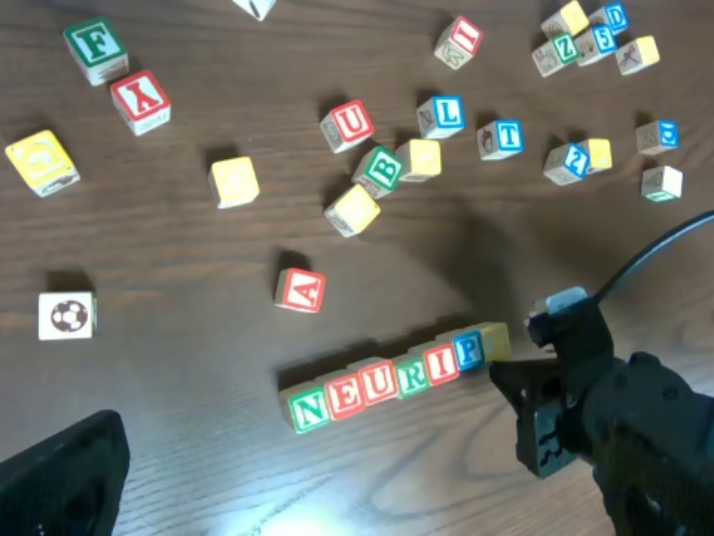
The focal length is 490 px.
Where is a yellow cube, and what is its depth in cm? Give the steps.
Pixel: (232, 180)
Edge pixels: (227, 159), (239, 204)
Span in the image = sqrt((239 - 227)^2 + (204 - 159)^2) = 47 px
True span: about 3.4 cm
Depth = focal length * true span / span in the image = 490 * 3.4 / 47 = 35.4 cm
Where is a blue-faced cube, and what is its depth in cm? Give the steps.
Pixel: (441, 118)
Edge pixels: (418, 120), (464, 114)
Span in the image = sqrt((464 - 418)^2 + (120 - 114)^2) = 46 px
True span: about 4.2 cm
Depth = focal length * true span / span in the image = 490 * 4.2 / 46 = 44.7 cm
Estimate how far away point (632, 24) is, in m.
0.589
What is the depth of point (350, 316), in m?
0.423
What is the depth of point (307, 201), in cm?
41.6
